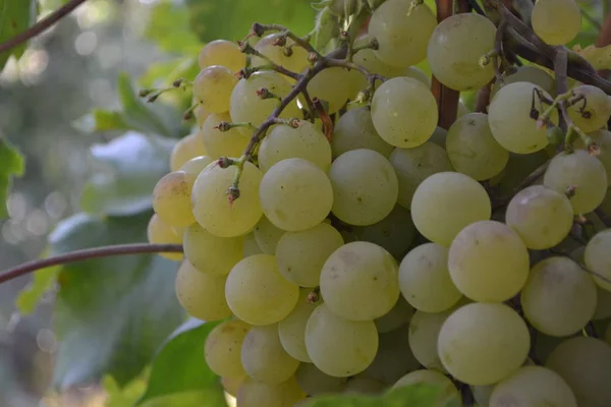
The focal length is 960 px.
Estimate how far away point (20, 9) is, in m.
0.292
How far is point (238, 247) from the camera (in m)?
0.236
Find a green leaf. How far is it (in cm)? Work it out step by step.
Position in the image: (109, 302)
Endpoints: (107, 373), (115, 217)
Apparent size = sqrt((115 - 107)^2 + (373 - 217)^2) = 156 px
True size: about 5.7 cm
Depth = focal length * true size / apparent size = 960 * 5.7 / 156 = 35.1 cm
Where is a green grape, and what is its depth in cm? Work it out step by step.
Position in the image: (483, 343)
Endpoints: (439, 353), (528, 332)
Apparent size = sqrt((528 - 439)^2 + (353 - 332)^2) = 91 px
True size: about 1.9 cm
Depth = focal length * true size / apparent size = 960 * 1.9 / 91 = 20.0 cm
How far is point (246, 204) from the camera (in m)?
0.220
